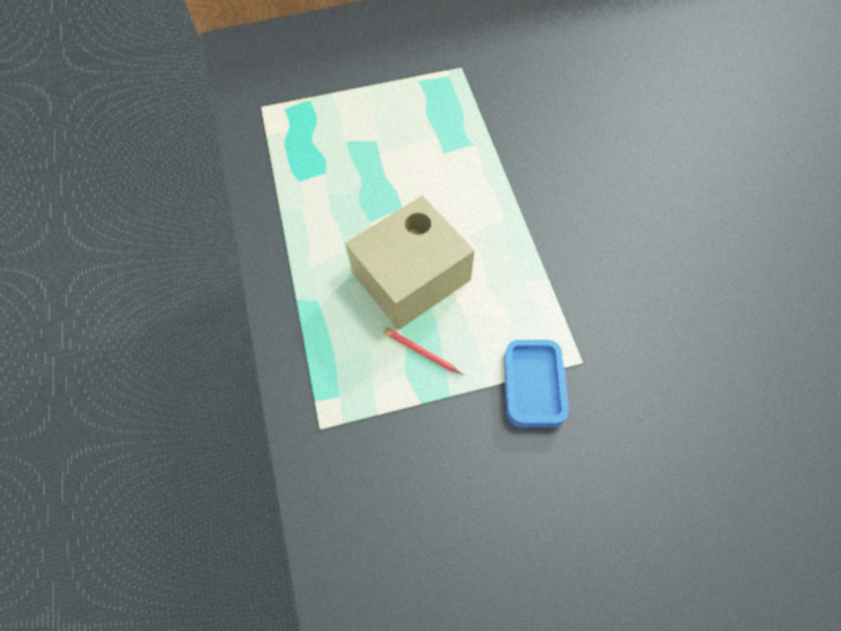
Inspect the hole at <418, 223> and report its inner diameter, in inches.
about 1 inch
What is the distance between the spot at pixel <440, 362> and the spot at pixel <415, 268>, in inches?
about 4 inches
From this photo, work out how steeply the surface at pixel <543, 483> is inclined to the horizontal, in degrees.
about 0°
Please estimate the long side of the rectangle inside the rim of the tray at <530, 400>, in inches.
about 3 inches
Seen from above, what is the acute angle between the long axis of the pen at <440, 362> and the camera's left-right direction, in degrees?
about 32°
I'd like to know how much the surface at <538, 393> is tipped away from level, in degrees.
about 0°
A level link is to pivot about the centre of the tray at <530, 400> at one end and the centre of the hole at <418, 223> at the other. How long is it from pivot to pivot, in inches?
about 7 inches
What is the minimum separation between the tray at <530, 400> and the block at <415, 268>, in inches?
about 3 inches
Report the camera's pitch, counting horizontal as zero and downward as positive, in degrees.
about 64°
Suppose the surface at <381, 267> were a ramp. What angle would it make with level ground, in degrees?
about 0°
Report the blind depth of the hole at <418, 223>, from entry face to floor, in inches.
about 1 inch
